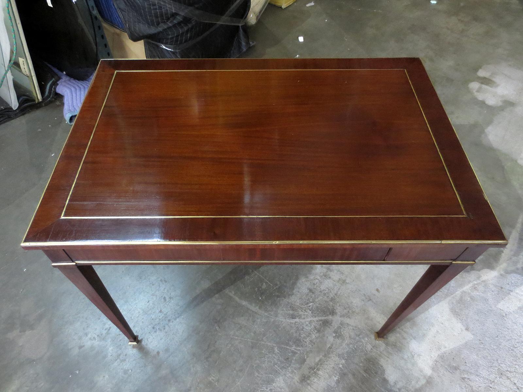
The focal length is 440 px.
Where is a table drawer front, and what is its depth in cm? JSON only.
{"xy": [230, 252], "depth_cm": 84.2}
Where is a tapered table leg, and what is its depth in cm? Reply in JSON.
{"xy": [422, 292], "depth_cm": 96.6}
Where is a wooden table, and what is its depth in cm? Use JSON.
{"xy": [263, 175], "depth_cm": 90.8}
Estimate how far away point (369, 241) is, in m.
0.815
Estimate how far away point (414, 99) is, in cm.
106.1
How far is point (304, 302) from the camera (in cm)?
123.2
